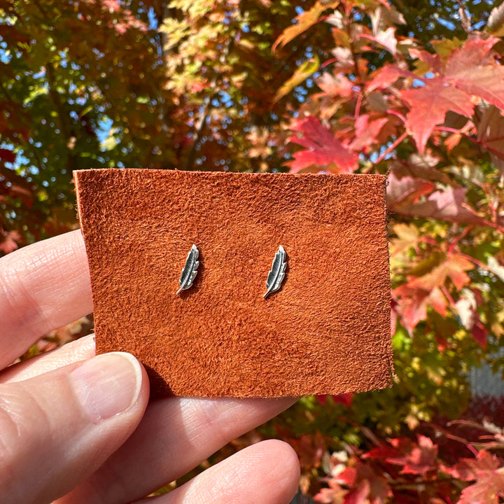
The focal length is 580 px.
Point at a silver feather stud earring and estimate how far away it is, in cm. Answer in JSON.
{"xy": [276, 271], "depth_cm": 12.9}
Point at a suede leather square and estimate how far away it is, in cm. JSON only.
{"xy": [234, 278], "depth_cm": 13.0}
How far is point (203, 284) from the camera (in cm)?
13.0
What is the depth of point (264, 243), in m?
0.129
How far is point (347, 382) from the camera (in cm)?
13.2
